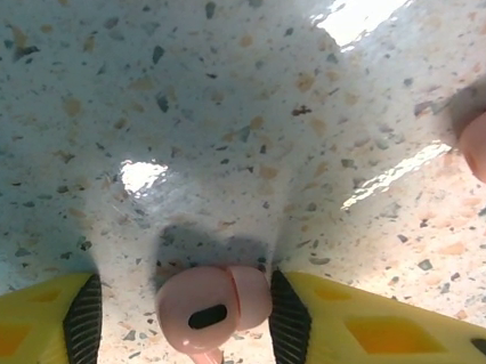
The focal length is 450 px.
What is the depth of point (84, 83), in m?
0.068
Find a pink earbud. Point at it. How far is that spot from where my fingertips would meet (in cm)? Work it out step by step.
Where the fingertips would meet: at (185, 294), depth ≈ 9.3 cm
Pink earbud: at (205, 304), depth ≈ 7.9 cm
Forward = object depth - fingertip depth = 7.9 - 9.3 = -1.4 cm
Right of the fingertips ≈ 0.3 cm
Down from the fingertips ≈ -0.4 cm
Total distance = √(forward² + right² + down²) = √((-1.4)² + 0.3² + (-0.4)²) = 1.5 cm
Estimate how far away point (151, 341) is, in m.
0.102
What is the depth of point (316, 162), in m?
0.077
